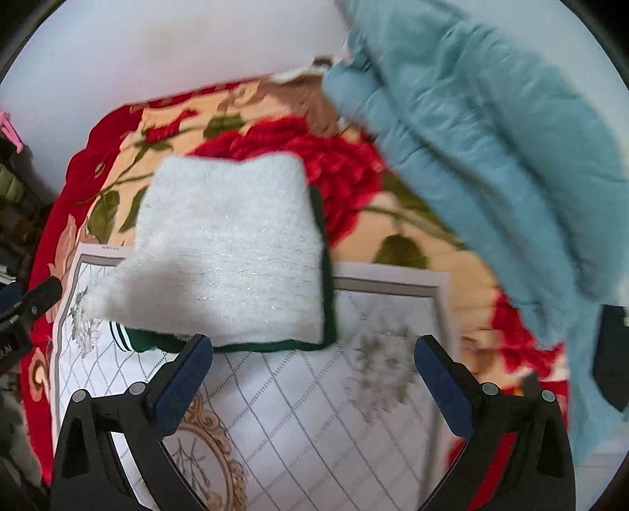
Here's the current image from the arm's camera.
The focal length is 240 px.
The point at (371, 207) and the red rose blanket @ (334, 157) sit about 14 cm from each other.
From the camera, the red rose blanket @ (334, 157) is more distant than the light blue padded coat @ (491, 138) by 18 cm.
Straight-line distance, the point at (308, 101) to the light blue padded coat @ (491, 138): 42 cm.
